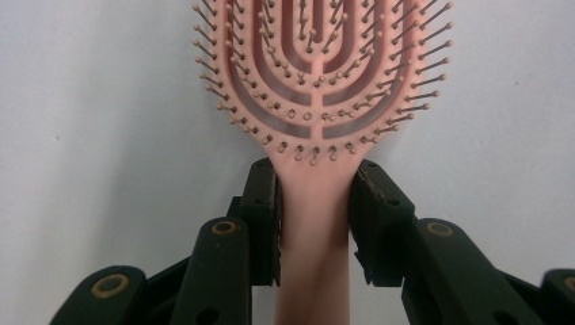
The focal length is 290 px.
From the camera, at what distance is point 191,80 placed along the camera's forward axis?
10.8 cm

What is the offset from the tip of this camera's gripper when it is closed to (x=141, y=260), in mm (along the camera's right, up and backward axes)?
(-69, -33, -6)

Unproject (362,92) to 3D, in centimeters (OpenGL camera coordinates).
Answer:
(2.0, 1.8, -7.6)

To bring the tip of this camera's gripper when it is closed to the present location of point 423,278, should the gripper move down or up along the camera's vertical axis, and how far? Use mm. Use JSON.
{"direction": "down", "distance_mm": 17}

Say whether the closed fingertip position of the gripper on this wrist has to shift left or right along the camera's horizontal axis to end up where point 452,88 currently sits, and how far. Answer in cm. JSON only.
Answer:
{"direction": "right", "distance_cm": 4.7}

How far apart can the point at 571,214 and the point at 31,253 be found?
210mm

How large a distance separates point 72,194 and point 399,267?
123 millimetres

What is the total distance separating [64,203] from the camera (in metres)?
0.12

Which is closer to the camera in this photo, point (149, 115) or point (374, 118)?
point (374, 118)

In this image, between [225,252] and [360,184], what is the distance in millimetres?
40

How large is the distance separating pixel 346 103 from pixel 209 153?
0.189ft

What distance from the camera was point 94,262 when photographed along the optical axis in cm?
12.0

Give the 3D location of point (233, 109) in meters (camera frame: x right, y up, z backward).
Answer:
(-0.014, 0.014, -0.080)

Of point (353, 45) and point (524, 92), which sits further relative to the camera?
point (524, 92)

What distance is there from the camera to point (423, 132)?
104 mm

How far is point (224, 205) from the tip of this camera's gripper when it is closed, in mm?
36

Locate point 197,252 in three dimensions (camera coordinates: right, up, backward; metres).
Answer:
(-0.018, -0.019, -0.060)

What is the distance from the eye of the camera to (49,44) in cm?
11.0

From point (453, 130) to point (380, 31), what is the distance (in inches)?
1.97

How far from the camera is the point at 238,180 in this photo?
11.2 cm

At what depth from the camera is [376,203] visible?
71 mm

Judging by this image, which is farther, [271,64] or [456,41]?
[456,41]

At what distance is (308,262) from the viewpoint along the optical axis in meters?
0.08

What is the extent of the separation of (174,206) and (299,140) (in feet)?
0.21

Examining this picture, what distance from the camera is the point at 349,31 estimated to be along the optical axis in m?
0.08
